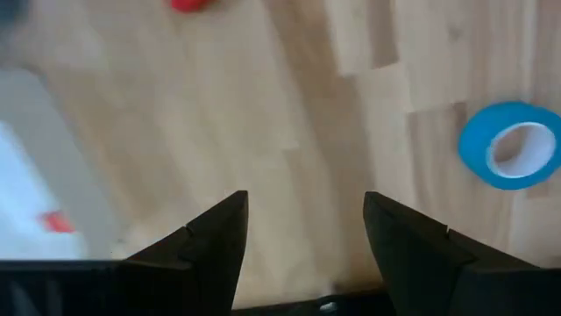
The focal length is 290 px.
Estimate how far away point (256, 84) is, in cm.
22.5
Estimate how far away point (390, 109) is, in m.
0.223
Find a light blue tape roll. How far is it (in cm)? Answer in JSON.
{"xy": [514, 174], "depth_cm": 21.0}
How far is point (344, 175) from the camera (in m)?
0.248
